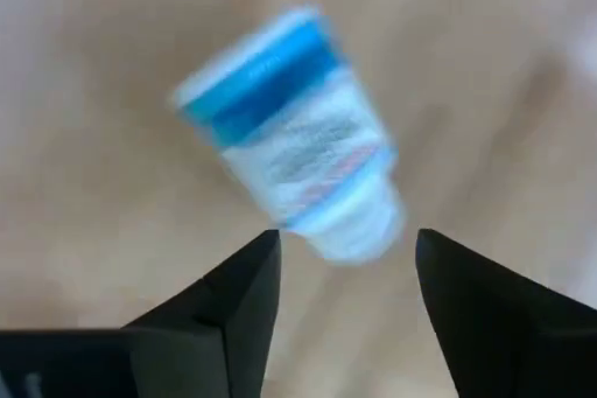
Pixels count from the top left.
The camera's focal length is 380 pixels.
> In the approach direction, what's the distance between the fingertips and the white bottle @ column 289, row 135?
21 mm.
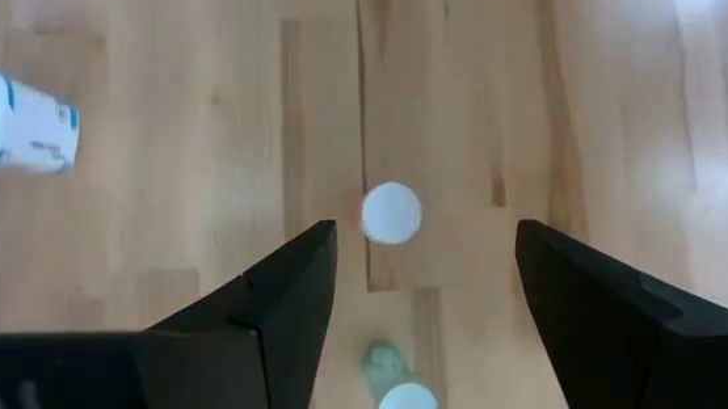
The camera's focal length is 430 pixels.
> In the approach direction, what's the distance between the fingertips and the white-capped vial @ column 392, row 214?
69 mm.
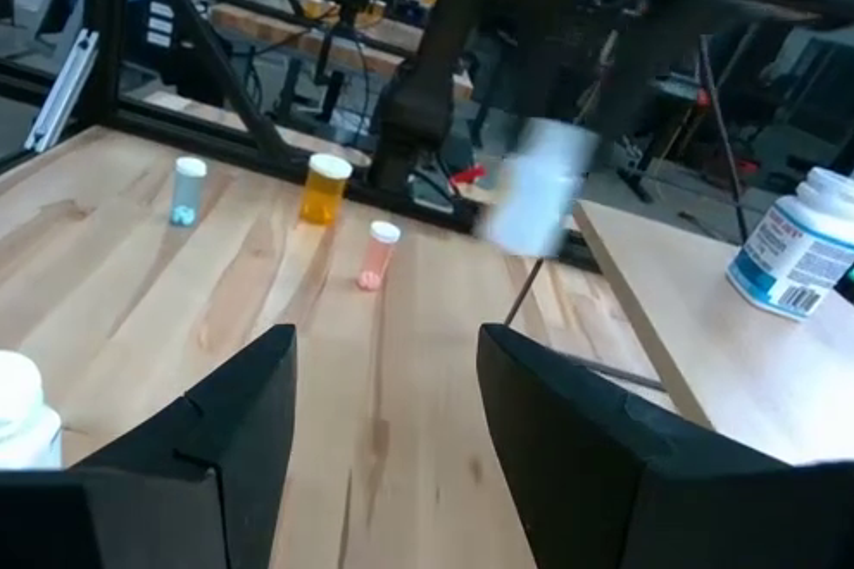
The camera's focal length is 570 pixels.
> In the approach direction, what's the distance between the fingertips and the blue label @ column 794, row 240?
212 mm.
